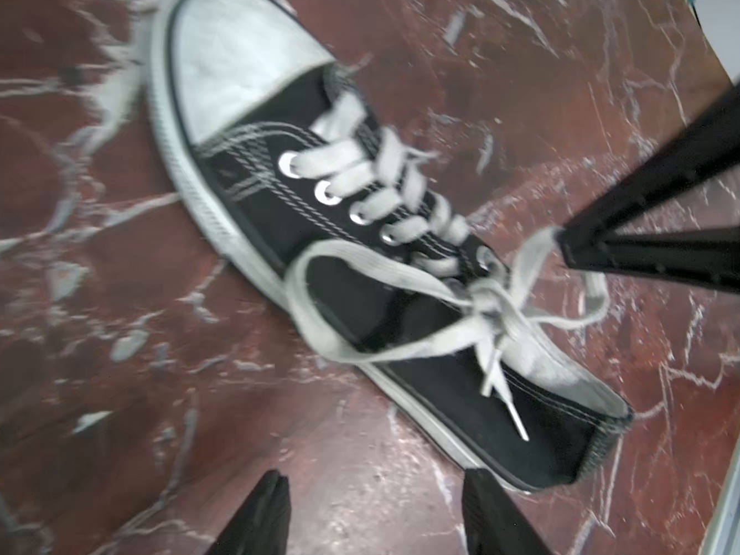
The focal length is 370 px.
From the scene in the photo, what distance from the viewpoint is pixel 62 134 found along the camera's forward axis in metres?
0.15

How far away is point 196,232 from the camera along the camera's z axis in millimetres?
161

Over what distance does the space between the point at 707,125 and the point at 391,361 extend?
13.2cm

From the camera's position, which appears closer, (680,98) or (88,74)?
(88,74)

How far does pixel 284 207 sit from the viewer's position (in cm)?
14.9

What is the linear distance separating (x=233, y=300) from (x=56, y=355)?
6.2 centimetres

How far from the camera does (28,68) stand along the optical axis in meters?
0.15

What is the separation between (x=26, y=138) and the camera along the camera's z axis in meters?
0.14

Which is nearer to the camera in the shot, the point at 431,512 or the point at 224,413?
the point at 224,413

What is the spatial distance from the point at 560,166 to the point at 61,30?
0.953 ft

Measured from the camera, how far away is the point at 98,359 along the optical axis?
13.9 cm

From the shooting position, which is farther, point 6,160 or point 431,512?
point 431,512

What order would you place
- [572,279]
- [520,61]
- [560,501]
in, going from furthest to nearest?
[520,61] > [572,279] > [560,501]

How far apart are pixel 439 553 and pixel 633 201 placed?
6.49 inches

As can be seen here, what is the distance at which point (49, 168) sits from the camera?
144 mm

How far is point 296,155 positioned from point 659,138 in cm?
35.3

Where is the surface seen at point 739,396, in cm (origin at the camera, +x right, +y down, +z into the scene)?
(30.3, 9.1, 30.1)

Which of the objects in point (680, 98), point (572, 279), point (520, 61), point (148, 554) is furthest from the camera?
point (680, 98)

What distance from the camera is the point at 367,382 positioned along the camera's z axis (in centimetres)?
17.8

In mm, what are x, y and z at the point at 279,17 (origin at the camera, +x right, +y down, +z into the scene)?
(-37, -99, 151)

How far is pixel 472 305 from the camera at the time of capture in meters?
0.14

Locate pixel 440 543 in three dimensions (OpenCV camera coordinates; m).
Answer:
(0.033, 0.118, 0.177)

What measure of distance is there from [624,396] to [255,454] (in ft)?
0.78
